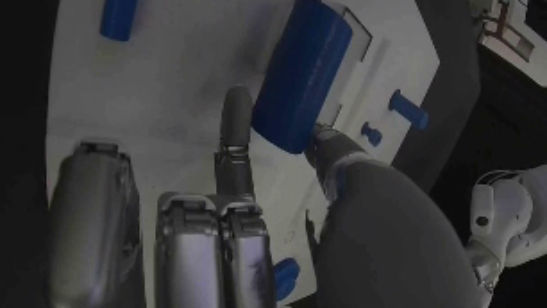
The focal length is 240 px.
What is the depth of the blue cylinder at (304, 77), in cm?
11.6
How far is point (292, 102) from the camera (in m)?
0.11
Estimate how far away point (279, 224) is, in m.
0.24
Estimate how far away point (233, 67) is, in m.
0.14
